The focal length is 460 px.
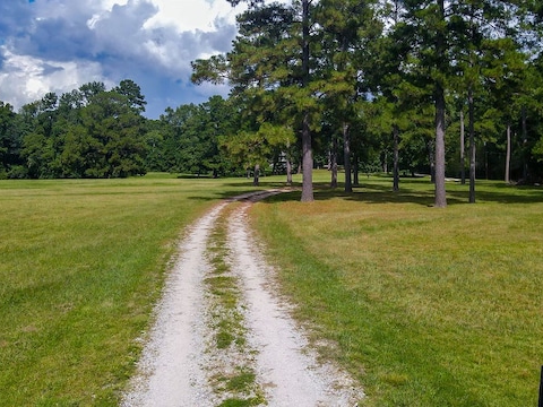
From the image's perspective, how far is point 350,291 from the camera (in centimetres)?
1011

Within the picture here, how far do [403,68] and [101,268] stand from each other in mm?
20761

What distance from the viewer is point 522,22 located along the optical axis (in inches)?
1009

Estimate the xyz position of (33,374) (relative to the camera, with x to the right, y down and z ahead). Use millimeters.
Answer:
(-3116, 2251, 6318)

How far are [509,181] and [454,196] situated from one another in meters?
23.7

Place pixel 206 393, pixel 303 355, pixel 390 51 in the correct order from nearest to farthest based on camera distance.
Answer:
pixel 206 393 → pixel 303 355 → pixel 390 51

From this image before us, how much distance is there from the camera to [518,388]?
18.3 ft

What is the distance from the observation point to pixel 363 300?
9.44m

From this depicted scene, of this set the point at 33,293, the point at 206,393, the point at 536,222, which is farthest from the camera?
the point at 536,222

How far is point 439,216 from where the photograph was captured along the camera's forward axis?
21.4m

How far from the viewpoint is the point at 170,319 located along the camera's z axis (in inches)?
327

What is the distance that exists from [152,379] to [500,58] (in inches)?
949

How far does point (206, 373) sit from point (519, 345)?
4709 mm

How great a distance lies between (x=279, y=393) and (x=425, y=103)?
2374 cm

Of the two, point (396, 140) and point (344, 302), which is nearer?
point (344, 302)

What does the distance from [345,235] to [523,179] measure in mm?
42246

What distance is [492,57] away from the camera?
23560mm

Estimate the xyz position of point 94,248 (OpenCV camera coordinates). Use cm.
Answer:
(-574, 145, 1553)

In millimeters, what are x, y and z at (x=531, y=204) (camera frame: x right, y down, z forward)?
(15647, 33, 27086)

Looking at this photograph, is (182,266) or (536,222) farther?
(536,222)

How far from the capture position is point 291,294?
32.1 ft

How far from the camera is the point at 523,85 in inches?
937

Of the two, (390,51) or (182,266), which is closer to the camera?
(182,266)
